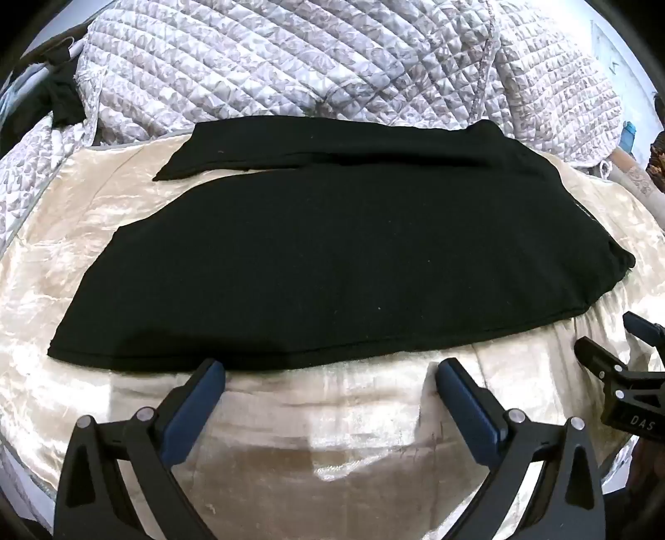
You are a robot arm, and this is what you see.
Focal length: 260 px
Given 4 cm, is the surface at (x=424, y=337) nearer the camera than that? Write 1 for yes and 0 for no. 0
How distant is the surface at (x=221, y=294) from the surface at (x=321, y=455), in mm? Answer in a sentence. The straight-line distance between the surface at (x=321, y=455) and the surface at (x=221, y=294) is 93 mm.
